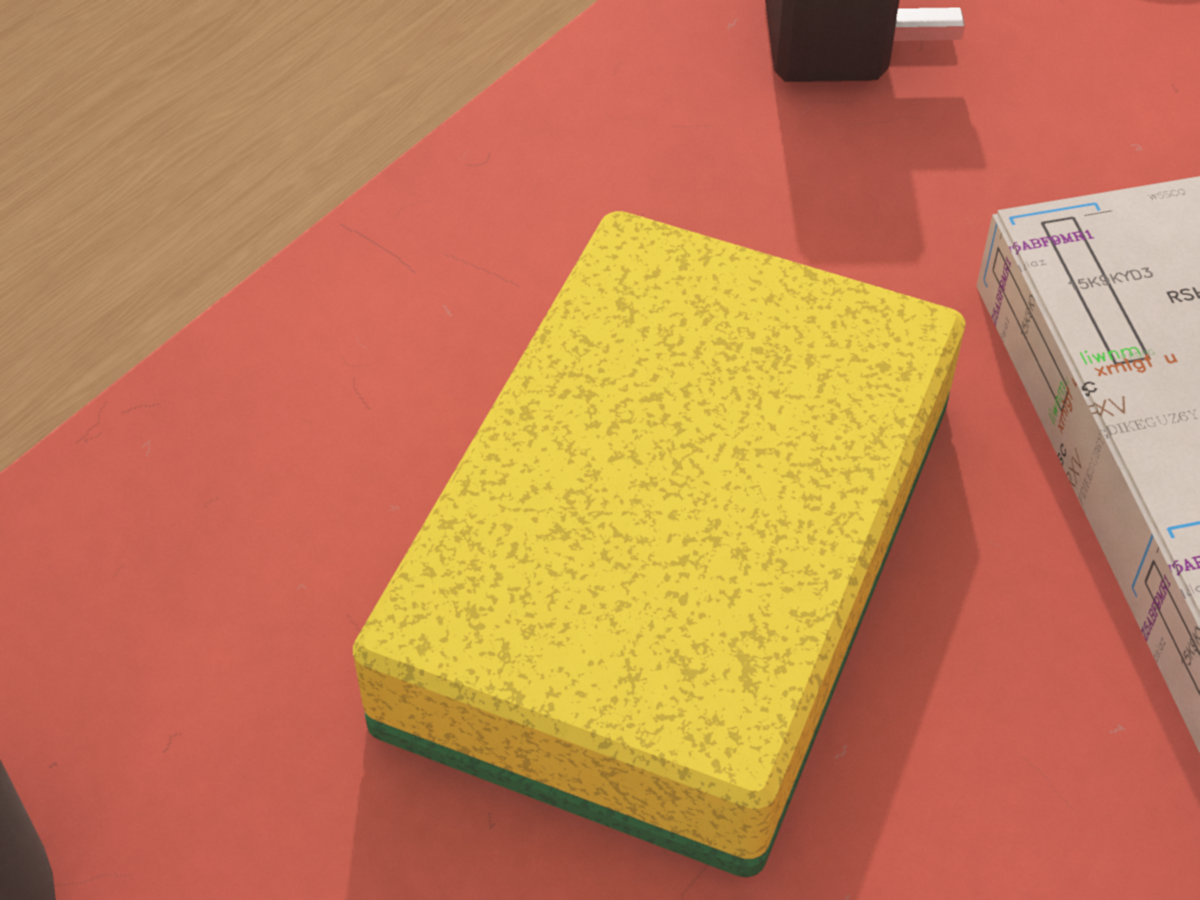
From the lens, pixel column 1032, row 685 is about 34.6 cm away.
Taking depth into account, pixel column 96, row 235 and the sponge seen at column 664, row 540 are 143.4 cm apart.
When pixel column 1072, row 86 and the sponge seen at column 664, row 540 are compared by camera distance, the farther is pixel column 1072, row 86.
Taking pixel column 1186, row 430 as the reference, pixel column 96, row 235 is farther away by 132.4 cm.
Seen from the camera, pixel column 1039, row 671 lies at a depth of 34.8 cm.
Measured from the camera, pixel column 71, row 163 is 173.3 cm away.
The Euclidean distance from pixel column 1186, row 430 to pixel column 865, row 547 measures 6.9 cm.
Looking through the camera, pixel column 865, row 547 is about 33.2 cm away.
